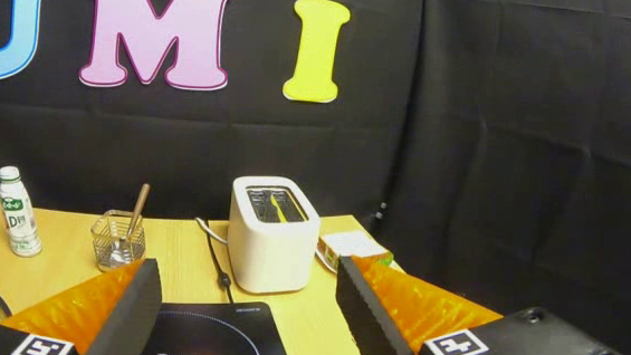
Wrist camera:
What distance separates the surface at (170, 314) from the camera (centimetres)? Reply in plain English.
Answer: Around 48.7 cm.
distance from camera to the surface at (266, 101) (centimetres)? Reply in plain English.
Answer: The depth is 96.3 cm.
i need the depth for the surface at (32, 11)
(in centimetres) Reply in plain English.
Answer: About 58.1 cm.
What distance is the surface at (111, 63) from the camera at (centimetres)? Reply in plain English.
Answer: Looks like 73.9 cm.
